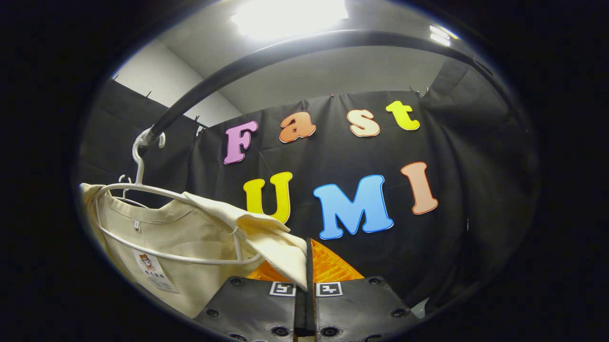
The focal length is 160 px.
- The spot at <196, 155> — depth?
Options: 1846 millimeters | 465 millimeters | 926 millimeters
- 926 millimeters
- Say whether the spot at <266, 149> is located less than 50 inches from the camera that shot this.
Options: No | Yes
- Yes
